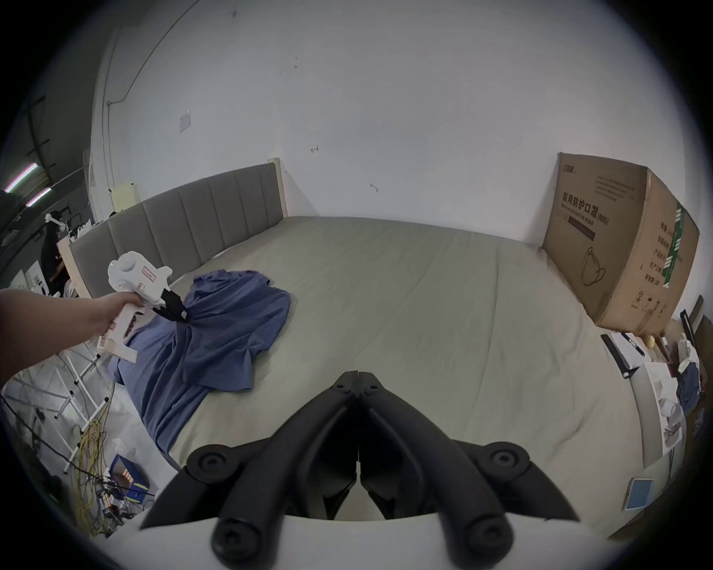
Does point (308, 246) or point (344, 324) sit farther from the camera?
point (308, 246)

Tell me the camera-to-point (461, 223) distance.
94.4 cm

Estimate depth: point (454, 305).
47.3 cm

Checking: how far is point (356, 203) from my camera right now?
109.6 cm

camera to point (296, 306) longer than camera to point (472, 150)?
no

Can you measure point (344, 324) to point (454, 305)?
26.6 cm

